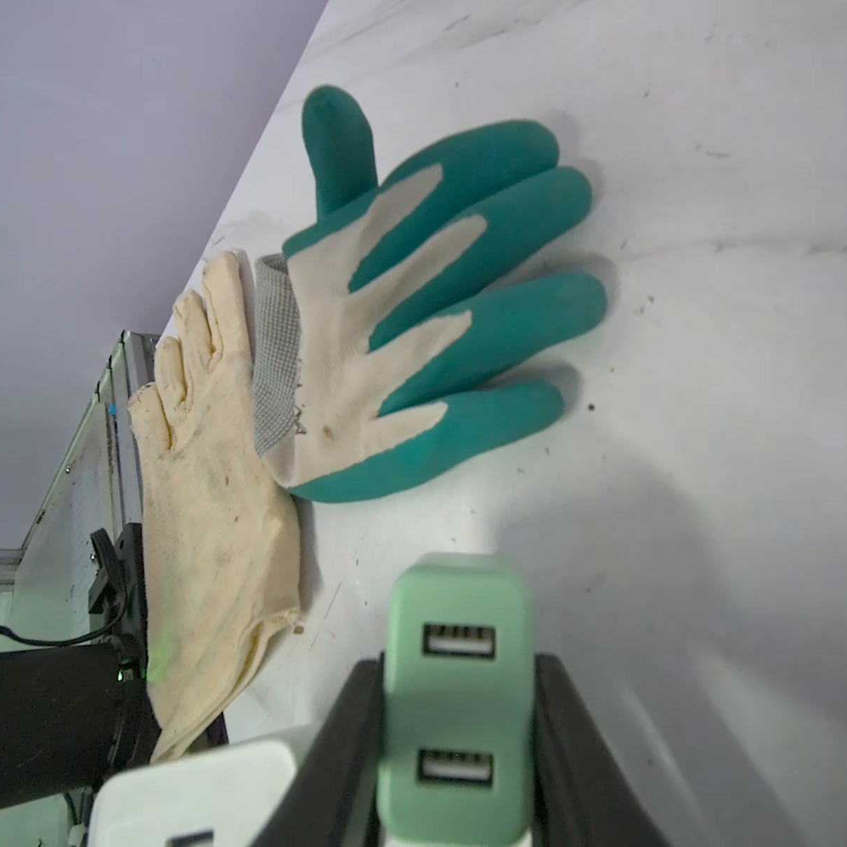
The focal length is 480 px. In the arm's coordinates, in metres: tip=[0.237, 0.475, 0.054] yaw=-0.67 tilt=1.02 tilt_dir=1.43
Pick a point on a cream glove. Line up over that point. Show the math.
Cream glove: pixel (214, 499)
Spot straight below the gripper: (545, 669)
Error right in the image: about -0.182 m
Error up in the image: about 0.061 m
Image right, in the arm's axes = (cos(yaw), sin(yaw)) = (cos(-0.67), sin(-0.67)) = (0.784, -0.621)
Image up, in the arm's axes = (-sin(yaw), cos(yaw)) = (0.621, 0.784)
Move = error right * image right + error up * image up = -0.182 * (0.784, -0.621) + 0.061 * (0.621, 0.784) = (-0.105, 0.161) m
Goal = tip + move = (0.237, 0.475) + (-0.105, 0.161) = (0.132, 0.636) m
Distance to move = sqrt((-0.105)^2 + 0.161^2) = 0.192 m
Lined up before the move (within 0.02 m)? 0.192 >= 0.02, so no
